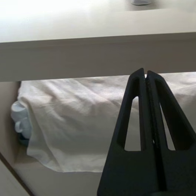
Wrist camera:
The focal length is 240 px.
- the surface at 43,104 z-depth: 79.9 cm
- camera range gap the surface at 14,186 over the surface at 156,49: 46.5 cm
- Euclidean distance the surface at 43,104 to the surface at 83,17: 37.9 cm
